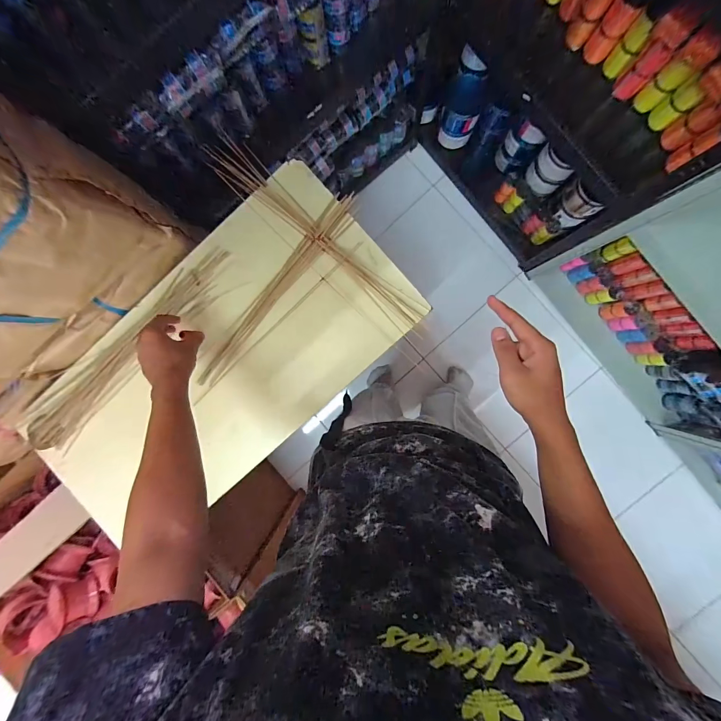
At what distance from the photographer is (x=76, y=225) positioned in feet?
1.39

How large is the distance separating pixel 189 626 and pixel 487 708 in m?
0.21

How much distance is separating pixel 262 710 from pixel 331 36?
42.23 inches

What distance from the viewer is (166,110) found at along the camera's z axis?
0.59 m

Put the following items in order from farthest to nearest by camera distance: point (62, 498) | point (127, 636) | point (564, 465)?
1. point (62, 498)
2. point (564, 465)
3. point (127, 636)

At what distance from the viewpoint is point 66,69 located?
48.6cm

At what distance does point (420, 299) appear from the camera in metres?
0.60

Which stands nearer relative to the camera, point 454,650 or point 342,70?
point 454,650

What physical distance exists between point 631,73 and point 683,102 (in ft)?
0.41

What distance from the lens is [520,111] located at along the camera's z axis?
40.92 inches

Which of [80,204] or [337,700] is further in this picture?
[80,204]

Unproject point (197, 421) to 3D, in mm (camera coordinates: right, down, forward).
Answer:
(-324, 120, 638)

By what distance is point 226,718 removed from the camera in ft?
0.54

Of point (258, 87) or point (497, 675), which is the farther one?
point (258, 87)

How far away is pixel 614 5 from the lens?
64.9 centimetres

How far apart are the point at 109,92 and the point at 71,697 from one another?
0.77m

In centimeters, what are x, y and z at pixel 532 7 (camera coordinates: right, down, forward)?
(47.0, -96.2, 87.7)

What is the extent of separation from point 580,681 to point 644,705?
0.091ft

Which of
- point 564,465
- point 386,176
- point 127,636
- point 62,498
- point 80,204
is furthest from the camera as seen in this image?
point 386,176

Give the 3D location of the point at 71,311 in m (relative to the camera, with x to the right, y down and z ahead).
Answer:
(-0.481, -0.082, 0.537)

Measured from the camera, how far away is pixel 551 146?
102.0 centimetres

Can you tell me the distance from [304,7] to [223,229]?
0.48 metres

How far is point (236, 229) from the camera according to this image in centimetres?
62.0
